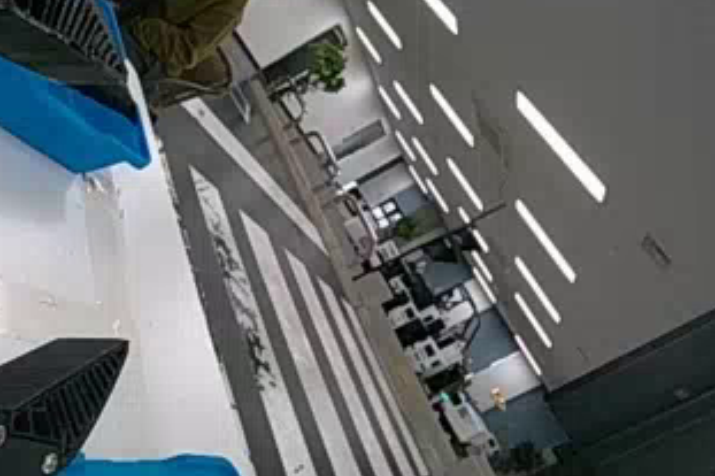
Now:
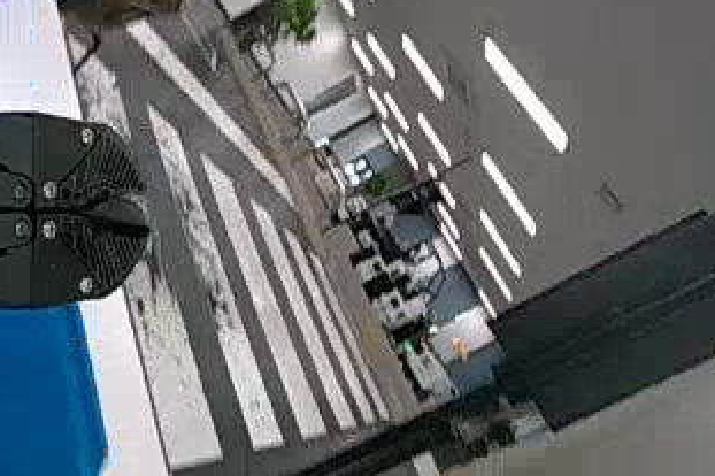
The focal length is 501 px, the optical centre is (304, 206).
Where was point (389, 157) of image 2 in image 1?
[418, 199]
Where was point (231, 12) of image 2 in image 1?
[260, 63]
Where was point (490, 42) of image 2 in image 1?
[521, 94]
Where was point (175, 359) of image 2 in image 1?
[221, 423]
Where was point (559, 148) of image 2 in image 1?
[598, 198]
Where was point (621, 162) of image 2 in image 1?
[664, 213]
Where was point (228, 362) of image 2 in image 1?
[272, 424]
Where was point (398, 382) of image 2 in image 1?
[436, 435]
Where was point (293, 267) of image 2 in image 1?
[328, 319]
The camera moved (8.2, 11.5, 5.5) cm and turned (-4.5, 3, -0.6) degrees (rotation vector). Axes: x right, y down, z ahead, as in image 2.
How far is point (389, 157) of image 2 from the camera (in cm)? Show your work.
Same point in image 1: (418, 199)
Lens distortion: small
With the camera's turn undone = (418, 199) rotated by (4.5, -3, 0.6) degrees = (391, 161)
Parallax in y = 161 - 157 = 4 px, too small to triangulate
Depth by eye ~ 810.3 cm
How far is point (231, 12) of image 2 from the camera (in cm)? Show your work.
Same point in image 1: (260, 63)
Lens distortion: small
With the camera's turn undone = (260, 63) rotated by (4.5, -3, 0.6) degrees = (234, 18)
Parallax in y = 18 - 12 = 6 px, too small to triangulate
Depth by eye ~ 754.0 cm
